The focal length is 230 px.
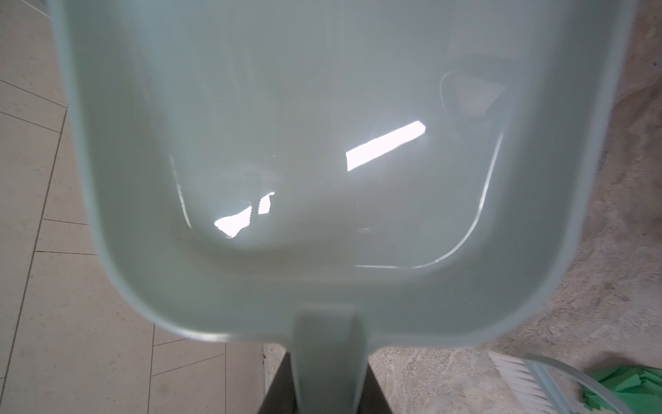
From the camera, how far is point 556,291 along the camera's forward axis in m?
0.242

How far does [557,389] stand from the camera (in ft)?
0.752

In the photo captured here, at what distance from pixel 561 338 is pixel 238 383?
472mm

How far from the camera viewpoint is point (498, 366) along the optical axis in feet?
0.838

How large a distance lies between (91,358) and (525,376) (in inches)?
19.70

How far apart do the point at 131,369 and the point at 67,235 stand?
0.607ft

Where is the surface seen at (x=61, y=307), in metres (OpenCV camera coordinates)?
(-0.311, 0.099, 0.276)

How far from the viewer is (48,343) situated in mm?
259

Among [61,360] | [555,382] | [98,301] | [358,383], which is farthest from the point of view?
[98,301]

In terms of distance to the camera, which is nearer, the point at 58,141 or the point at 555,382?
the point at 555,382

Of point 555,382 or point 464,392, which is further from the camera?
point 464,392

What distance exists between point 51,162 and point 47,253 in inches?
4.37

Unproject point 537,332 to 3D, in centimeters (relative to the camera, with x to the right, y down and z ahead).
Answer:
(22.9, 11.2, 24.4)

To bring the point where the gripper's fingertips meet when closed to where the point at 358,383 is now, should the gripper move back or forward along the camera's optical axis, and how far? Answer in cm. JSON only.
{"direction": "back", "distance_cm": 2.5}

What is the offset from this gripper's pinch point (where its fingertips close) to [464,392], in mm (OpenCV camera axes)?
(167, 137, 172)

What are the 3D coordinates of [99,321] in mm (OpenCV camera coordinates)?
(-288, 124, 299)

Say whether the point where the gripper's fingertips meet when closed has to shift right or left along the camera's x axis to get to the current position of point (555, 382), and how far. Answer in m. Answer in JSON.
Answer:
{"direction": "right", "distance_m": 0.236}

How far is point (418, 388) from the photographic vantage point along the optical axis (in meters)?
0.290

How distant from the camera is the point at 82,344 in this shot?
281 mm

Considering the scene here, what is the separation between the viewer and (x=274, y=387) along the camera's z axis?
2.75 inches

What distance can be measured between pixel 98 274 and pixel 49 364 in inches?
3.89

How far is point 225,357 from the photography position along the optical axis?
417mm

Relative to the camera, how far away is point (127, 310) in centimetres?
32.5

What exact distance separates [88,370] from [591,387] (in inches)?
21.32

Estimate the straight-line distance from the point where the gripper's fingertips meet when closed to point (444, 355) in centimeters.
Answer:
26.4

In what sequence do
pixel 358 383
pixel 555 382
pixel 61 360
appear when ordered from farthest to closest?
pixel 61 360, pixel 555 382, pixel 358 383

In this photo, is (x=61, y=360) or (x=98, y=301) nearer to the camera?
(x=61, y=360)
